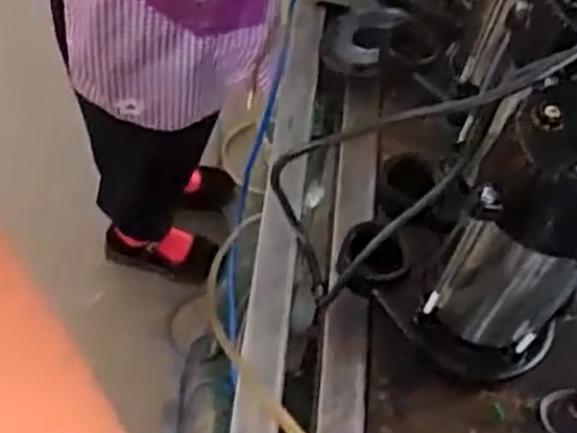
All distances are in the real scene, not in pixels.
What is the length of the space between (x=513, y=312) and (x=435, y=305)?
59mm

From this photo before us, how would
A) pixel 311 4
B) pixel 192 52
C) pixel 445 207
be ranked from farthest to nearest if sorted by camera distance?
pixel 192 52 > pixel 311 4 > pixel 445 207

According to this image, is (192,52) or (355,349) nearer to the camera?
(355,349)

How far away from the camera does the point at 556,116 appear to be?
481 millimetres

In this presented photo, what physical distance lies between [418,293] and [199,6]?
0.52 m

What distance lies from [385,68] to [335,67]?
0.200 ft

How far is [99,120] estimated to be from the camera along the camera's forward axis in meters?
1.67

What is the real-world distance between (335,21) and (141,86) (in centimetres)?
32.2

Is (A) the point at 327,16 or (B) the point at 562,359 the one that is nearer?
(B) the point at 562,359

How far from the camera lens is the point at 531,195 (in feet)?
1.57

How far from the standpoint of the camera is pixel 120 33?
1.04 m

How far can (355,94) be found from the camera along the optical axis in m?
0.84

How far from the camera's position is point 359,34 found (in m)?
0.86

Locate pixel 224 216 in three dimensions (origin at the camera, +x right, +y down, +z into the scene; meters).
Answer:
(-0.129, 0.000, 1.684)

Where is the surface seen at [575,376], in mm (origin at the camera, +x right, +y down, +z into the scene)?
(241, 134, 694)

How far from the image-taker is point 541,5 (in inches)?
22.41

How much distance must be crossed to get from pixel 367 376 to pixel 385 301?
68 millimetres

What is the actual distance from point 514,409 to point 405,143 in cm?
26.3

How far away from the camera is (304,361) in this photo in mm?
1397

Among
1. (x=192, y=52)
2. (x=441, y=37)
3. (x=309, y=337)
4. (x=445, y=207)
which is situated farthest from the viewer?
(x=309, y=337)

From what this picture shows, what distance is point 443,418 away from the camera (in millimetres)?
654

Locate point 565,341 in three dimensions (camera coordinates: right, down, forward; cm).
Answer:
(23.8, 10.8, 71.2)
